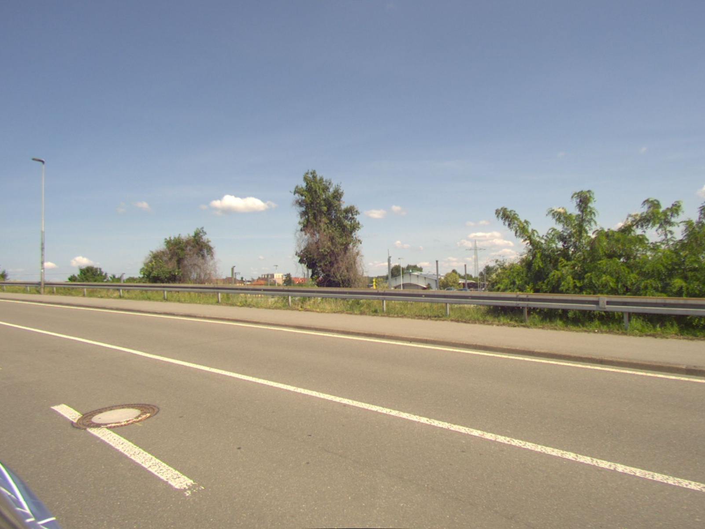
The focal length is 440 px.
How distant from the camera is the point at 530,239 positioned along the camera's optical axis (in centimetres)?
1108

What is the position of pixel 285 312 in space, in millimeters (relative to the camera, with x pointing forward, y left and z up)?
(14013, 2122, -1489)

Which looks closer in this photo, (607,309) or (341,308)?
(607,309)

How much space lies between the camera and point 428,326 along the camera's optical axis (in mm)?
9994

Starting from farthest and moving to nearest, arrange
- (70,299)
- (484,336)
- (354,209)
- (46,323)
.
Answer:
(70,299)
(354,209)
(46,323)
(484,336)

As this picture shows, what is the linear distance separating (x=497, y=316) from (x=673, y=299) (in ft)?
12.4

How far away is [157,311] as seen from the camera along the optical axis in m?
15.5

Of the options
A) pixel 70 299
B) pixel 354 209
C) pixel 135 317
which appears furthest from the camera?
pixel 70 299

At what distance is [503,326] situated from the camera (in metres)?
9.81

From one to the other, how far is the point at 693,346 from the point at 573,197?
3843 millimetres

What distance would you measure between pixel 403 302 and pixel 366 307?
1213 millimetres

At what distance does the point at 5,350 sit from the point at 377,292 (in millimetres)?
8437

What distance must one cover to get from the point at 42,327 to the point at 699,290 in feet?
51.3

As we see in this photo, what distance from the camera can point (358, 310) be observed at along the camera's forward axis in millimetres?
13073

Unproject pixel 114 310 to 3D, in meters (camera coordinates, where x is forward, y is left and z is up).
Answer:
(16.71, 8.94, -1.69)

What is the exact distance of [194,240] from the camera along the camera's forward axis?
25.9m

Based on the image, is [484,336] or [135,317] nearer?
[484,336]

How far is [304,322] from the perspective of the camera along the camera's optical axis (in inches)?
449

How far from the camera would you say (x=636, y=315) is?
9.05 metres

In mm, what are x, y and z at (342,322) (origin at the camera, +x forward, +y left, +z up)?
(11100, 247, -1434)

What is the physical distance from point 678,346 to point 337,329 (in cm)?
636

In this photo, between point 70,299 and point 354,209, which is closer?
point 354,209

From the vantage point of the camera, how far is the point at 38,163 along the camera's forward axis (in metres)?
27.1
